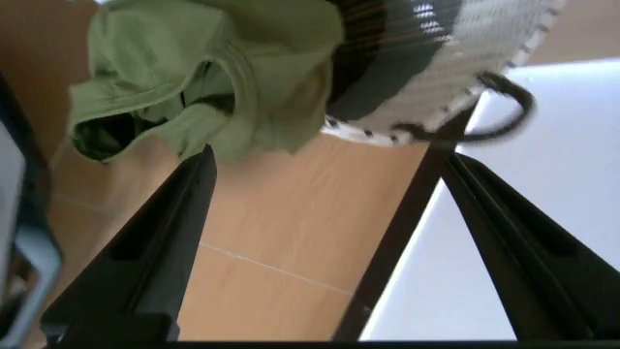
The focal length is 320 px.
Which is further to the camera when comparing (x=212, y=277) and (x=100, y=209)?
(x=212, y=277)

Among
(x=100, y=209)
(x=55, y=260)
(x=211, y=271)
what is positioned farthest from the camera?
(x=211, y=271)

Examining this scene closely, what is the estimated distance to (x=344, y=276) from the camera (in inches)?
36.68

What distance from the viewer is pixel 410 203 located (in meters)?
0.938

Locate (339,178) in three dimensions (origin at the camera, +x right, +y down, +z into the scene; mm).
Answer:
(83, 7, 821)

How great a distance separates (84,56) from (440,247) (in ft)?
2.870

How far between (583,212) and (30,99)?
1017mm

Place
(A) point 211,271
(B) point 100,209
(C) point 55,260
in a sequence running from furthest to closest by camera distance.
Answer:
(A) point 211,271, (B) point 100,209, (C) point 55,260

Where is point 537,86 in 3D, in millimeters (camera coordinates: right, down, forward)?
(571, -223, 774)

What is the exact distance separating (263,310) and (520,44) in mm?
784

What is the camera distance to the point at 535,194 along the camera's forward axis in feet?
2.280

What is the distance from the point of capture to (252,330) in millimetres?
832

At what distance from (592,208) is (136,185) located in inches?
35.05

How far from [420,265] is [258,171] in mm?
510

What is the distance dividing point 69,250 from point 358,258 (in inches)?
27.72

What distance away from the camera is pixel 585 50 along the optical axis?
2.216ft

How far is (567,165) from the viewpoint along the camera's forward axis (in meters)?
0.666

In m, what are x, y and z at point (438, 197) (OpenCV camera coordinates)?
(0.367, 0.059, 0.882)

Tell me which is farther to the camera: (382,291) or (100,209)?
(382,291)

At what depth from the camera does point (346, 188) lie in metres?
0.838

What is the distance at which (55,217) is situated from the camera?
557mm

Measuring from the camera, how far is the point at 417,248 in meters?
0.880

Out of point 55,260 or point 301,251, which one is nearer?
point 55,260
